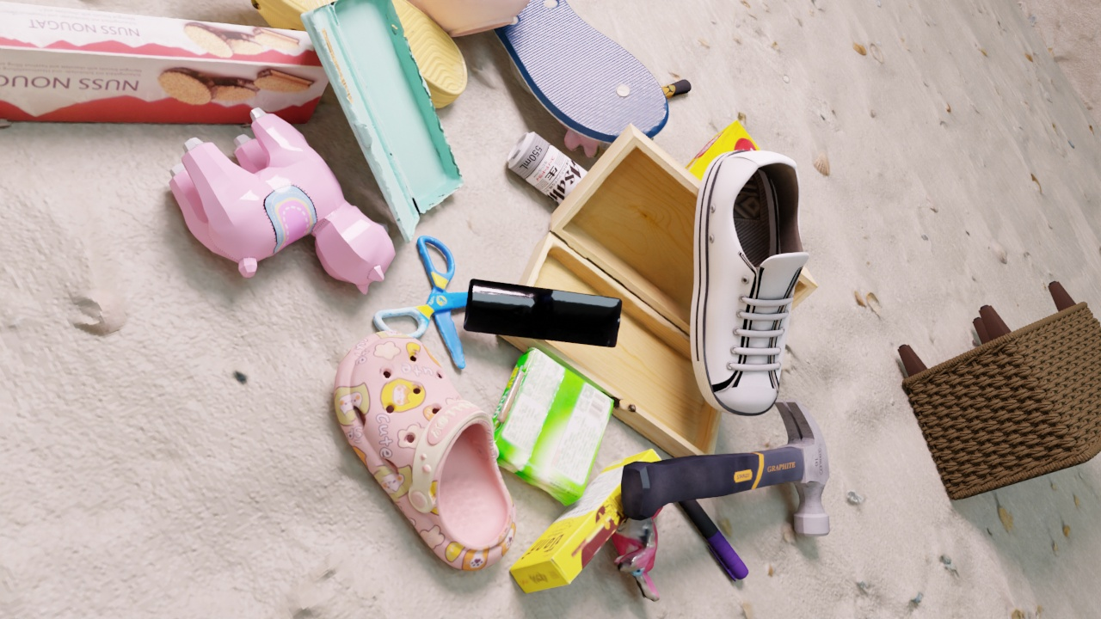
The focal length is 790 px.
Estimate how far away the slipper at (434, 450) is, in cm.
58.4
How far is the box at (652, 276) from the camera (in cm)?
77.7
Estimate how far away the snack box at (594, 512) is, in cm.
64.7
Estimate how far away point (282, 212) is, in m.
0.565
